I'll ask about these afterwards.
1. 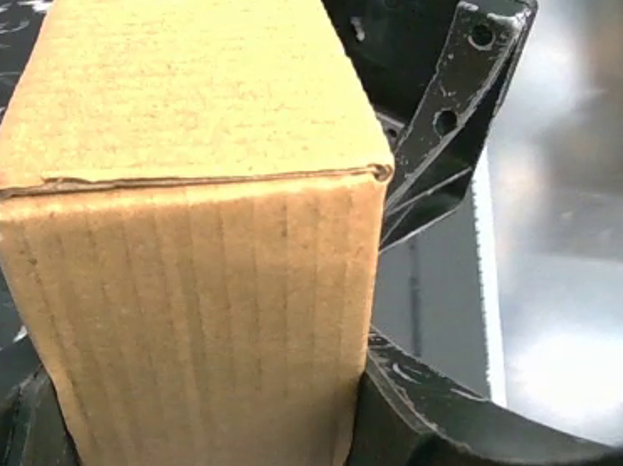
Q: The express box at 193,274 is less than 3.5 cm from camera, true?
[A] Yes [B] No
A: [B]
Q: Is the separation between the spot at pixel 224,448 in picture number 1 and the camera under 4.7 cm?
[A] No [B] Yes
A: [A]
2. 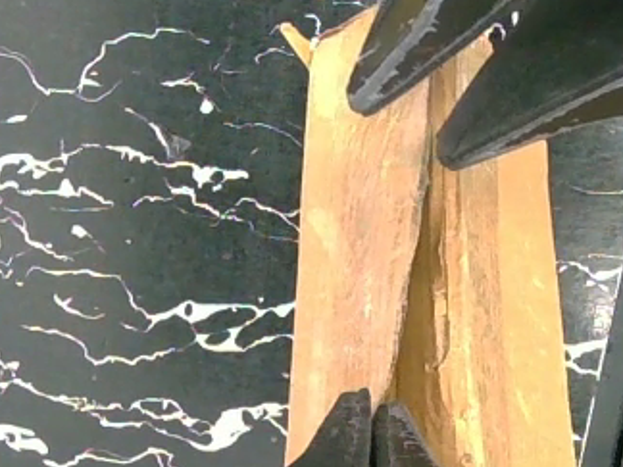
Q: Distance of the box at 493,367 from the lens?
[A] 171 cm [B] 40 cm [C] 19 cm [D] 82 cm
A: [C]
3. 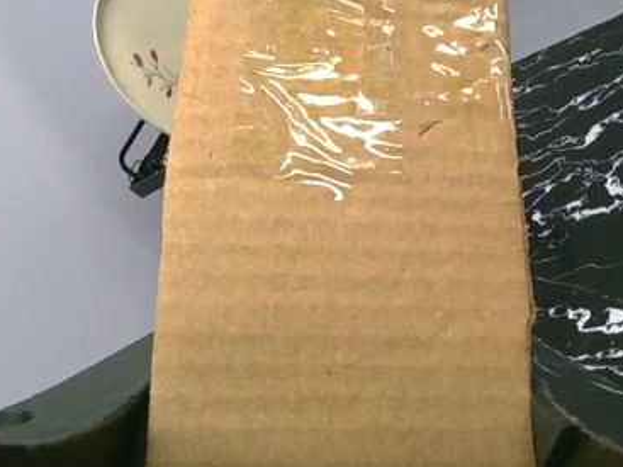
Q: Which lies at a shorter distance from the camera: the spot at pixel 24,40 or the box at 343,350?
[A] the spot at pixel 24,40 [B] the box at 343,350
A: [B]
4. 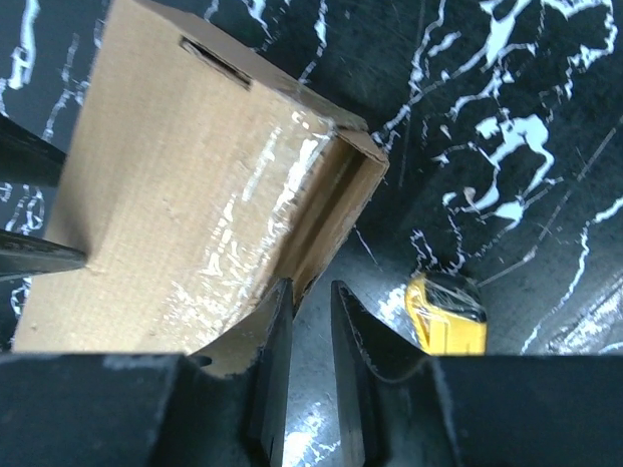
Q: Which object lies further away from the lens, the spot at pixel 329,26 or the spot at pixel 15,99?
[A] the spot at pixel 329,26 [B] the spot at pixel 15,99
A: [B]
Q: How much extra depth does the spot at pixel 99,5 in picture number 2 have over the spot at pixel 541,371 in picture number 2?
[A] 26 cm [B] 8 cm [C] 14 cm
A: [C]
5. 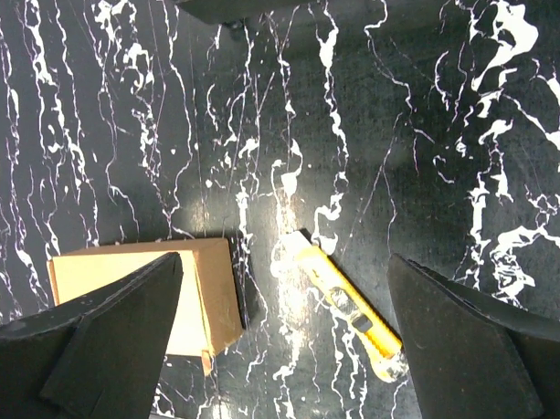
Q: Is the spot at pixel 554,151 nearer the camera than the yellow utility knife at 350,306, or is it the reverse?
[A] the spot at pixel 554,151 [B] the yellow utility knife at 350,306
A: [A]
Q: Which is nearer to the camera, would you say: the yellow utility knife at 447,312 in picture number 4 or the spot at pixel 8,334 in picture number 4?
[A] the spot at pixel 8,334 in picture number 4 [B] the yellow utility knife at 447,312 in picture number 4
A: [B]
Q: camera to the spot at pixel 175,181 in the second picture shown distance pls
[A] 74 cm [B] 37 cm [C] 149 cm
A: [B]
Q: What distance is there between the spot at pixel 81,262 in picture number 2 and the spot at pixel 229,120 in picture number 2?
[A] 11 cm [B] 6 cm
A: [A]
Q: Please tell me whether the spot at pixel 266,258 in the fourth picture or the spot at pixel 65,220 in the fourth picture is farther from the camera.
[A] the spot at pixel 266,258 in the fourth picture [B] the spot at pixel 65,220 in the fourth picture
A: [B]
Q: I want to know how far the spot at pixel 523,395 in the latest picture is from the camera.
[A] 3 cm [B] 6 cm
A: [B]
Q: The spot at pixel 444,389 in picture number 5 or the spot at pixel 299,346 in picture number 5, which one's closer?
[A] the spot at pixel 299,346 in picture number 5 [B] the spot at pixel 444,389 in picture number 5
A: [B]
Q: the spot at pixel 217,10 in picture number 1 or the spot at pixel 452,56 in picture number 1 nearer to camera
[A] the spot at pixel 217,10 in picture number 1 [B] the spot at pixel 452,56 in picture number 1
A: [A]
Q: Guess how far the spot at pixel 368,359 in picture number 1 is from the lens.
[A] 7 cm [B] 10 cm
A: [B]
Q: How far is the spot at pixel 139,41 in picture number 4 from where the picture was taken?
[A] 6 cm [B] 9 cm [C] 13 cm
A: [C]
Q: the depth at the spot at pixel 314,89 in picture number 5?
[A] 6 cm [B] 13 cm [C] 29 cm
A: [C]
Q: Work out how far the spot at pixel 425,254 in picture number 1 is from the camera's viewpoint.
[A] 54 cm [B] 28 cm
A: [A]
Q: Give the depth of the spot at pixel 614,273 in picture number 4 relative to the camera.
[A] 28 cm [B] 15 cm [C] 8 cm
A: [B]
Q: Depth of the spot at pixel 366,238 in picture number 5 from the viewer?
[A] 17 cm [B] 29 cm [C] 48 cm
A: [B]
